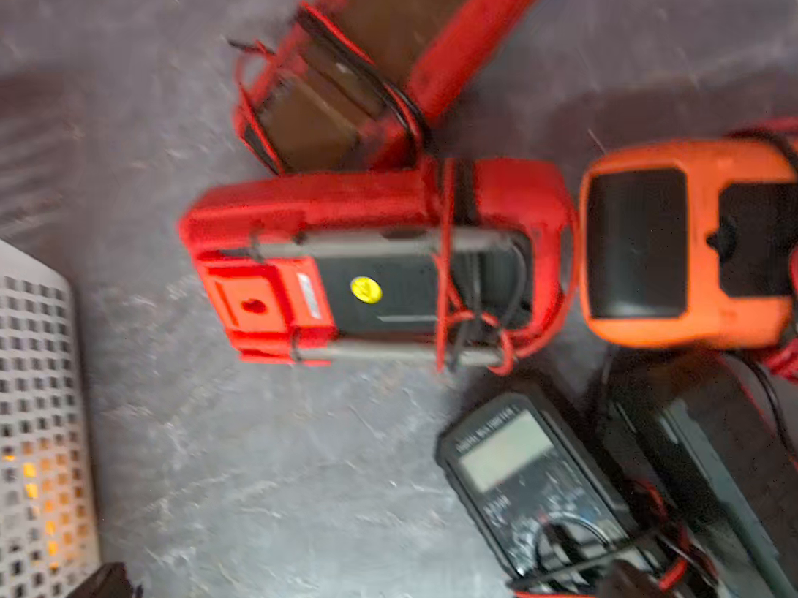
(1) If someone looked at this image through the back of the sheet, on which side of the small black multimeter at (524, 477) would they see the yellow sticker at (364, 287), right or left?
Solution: right
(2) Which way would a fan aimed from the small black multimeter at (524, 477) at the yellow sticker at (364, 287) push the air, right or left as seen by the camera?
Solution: left
